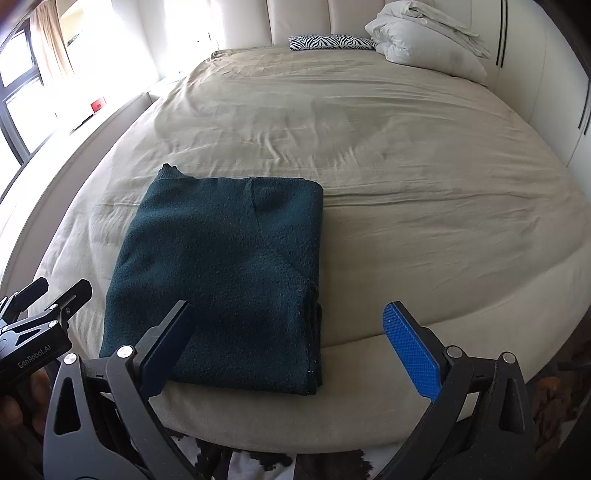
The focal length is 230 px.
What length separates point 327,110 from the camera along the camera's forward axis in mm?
488

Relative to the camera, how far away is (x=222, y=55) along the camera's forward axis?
4.257 ft

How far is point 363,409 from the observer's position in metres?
0.148

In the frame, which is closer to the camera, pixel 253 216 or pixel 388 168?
pixel 253 216

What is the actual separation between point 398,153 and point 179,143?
0.482 meters

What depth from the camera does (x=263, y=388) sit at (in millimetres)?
149

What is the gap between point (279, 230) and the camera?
9.26 inches

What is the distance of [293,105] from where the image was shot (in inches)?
20.41

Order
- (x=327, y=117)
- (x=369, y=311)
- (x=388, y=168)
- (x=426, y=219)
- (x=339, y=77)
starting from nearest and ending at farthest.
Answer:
(x=369, y=311)
(x=426, y=219)
(x=388, y=168)
(x=327, y=117)
(x=339, y=77)

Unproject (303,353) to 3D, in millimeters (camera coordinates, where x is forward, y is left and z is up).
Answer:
(159, -9, -88)

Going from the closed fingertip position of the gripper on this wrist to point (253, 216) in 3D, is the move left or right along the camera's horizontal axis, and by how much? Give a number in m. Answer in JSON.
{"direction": "left", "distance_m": 0.042}

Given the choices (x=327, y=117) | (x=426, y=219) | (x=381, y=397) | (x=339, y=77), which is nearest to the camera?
(x=381, y=397)

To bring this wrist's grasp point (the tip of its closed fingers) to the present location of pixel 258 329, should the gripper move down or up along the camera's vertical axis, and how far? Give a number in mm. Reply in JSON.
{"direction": "down", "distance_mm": 37}

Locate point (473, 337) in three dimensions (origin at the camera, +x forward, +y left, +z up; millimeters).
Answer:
(163, -187, -102)

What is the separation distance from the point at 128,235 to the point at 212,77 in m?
0.993

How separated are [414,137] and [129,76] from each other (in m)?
2.361

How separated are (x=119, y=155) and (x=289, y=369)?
696 mm

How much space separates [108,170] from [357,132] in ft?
2.097

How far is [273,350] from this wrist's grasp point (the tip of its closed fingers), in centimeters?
6.4

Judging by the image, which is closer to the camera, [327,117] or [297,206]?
[297,206]

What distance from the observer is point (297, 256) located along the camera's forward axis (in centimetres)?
21.3

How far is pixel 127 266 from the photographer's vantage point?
19.8cm

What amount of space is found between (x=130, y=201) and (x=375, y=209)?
437 mm

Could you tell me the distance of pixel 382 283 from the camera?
0.218m

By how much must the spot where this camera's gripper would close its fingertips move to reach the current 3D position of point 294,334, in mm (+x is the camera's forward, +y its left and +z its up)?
(39, -1, -39)

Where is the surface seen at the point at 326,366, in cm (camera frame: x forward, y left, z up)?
(17.4, -3.0, -11.1)
